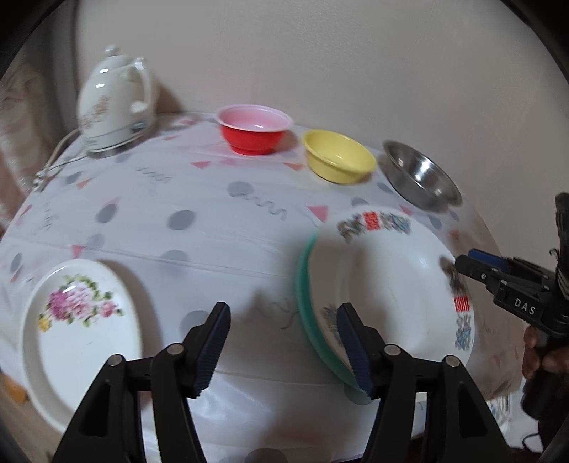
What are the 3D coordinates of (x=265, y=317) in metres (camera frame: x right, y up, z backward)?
(-0.015, -0.064, -0.191)

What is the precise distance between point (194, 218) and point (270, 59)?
1.141 ft

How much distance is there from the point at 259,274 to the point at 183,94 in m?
0.422

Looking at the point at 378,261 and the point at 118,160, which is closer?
the point at 378,261

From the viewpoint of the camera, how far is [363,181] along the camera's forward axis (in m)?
0.352

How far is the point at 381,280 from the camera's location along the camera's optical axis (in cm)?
21.8

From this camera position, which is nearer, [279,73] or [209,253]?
[209,253]

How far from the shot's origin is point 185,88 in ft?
1.116

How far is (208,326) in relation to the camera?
8.9 centimetres

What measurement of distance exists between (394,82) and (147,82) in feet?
1.593

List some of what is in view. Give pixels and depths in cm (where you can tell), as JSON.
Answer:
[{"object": "steel bowl", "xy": [421, 176], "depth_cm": 38.4}, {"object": "table", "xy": [199, 221], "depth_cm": 23.7}, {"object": "red bowl", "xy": [254, 130]}, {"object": "yellow bowl", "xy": [338, 157], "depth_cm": 37.0}, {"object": "white electric kettle", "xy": [114, 100]}, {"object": "green plate", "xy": [302, 303]}]

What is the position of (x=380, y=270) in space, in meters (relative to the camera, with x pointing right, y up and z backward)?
(0.109, -0.026, -0.224)

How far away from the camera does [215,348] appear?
0.086 metres

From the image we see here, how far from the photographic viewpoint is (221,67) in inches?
12.39

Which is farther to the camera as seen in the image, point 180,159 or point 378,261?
point 180,159

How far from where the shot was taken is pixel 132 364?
2.47 inches

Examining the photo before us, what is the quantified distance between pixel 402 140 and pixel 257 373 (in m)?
0.580

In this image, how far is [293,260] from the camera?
0.233 meters
